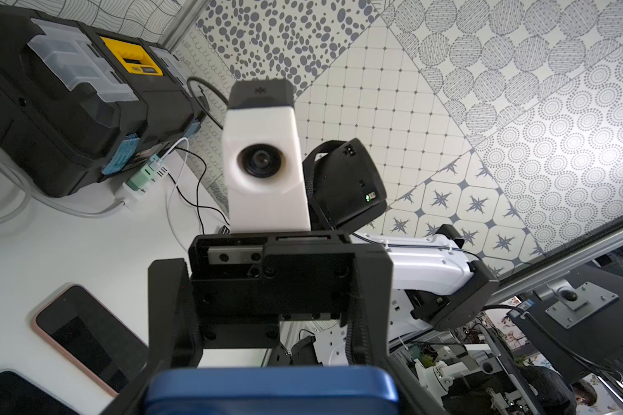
**State the distance between the gripper fingertips and the pink phone @ 77,326. (in mm) Format: JSON**
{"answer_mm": 384}

